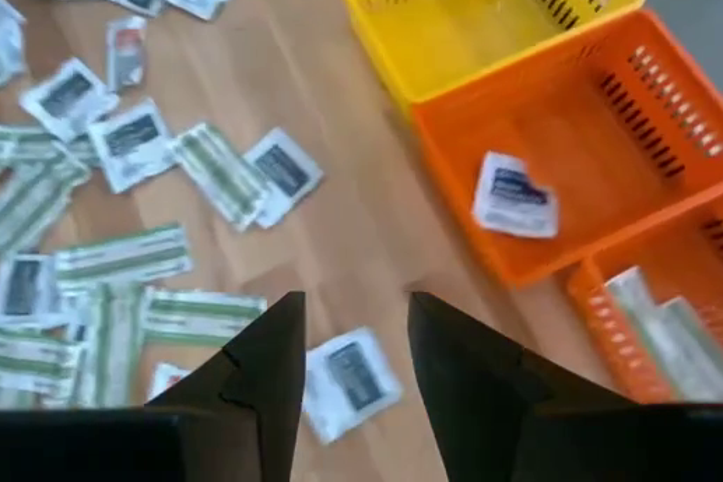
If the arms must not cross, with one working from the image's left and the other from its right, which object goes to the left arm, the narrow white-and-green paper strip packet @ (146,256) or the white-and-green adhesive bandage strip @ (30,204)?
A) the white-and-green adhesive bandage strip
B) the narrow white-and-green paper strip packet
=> A) the white-and-green adhesive bandage strip
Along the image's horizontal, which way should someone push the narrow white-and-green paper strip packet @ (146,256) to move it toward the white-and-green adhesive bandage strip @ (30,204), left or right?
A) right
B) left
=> B) left
